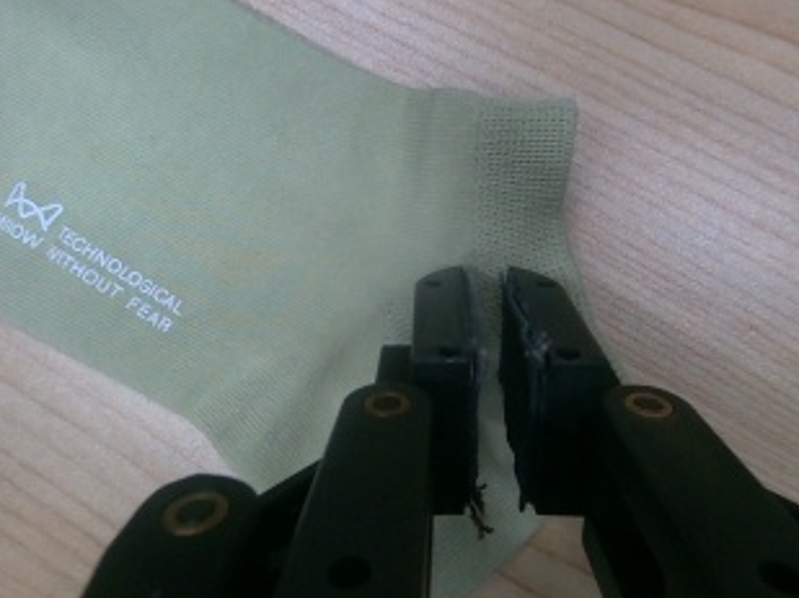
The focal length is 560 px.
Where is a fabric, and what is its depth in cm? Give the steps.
Pixel: (169, 185)
Opposite edges: (149, 395), (266, 23)
Size in the image = √((266 − 149)² + (395 − 23)²) = 390 px
Real size ≈ 8.1 cm
Distance = focal length × real size / size in the image = 560 × 8.1 / 390 = 11.6 cm
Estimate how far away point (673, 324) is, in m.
0.114
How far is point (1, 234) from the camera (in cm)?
11.6
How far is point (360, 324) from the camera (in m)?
0.104
